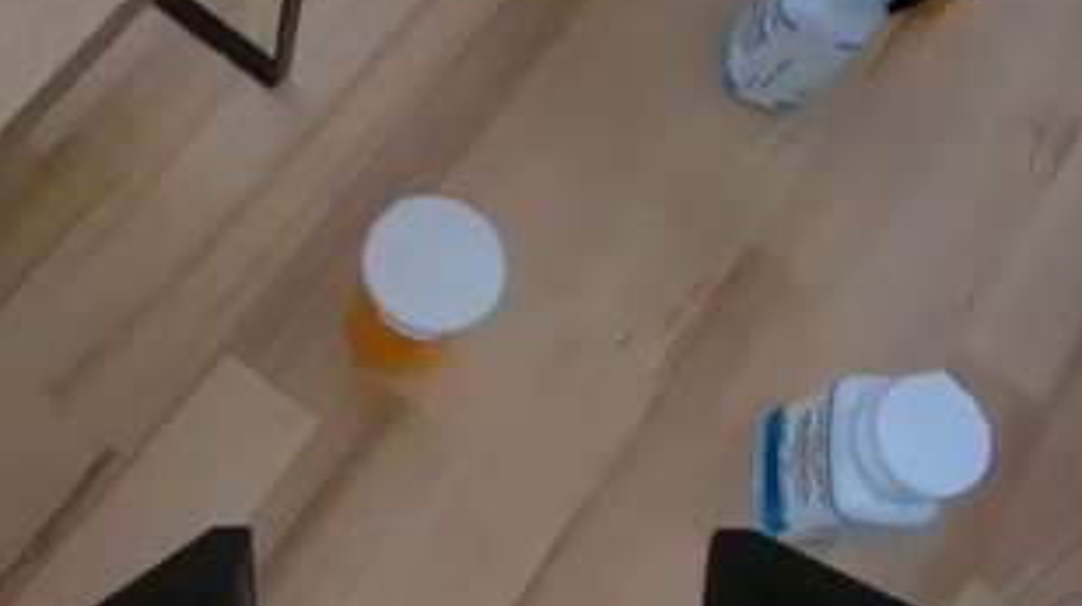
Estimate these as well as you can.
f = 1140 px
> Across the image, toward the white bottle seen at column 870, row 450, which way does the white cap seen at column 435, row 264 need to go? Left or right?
right
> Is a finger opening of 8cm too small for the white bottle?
No.
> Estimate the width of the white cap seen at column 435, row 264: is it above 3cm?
Yes.
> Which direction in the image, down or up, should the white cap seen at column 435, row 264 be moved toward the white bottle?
down
